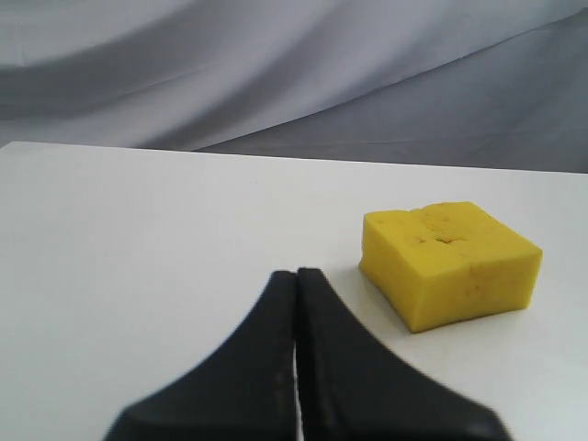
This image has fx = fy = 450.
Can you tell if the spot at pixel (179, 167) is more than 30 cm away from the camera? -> yes
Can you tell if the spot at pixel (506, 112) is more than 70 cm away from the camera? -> yes
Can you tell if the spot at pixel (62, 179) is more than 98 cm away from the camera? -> no
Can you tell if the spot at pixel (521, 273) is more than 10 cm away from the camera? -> yes
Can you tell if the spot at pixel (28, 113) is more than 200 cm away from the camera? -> no
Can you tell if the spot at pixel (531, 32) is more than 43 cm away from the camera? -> yes
